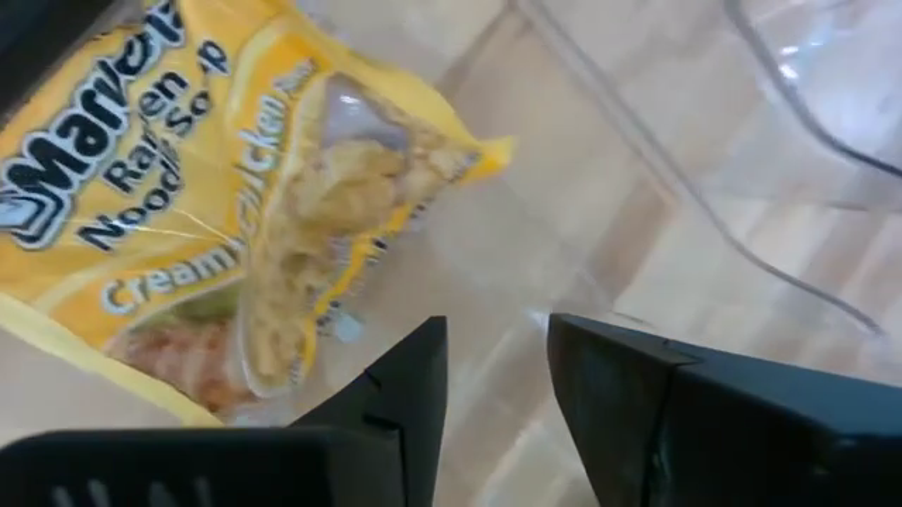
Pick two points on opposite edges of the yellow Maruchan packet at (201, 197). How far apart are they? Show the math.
Actual size ≈ 12.1 cm
Opposite edges: (54, 354), (345, 46)
Size in pixels = √((345 − 54)² + (354 − 46)²) = 424 px
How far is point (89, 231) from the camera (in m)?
0.117
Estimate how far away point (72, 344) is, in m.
0.125
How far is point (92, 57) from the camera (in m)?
0.117
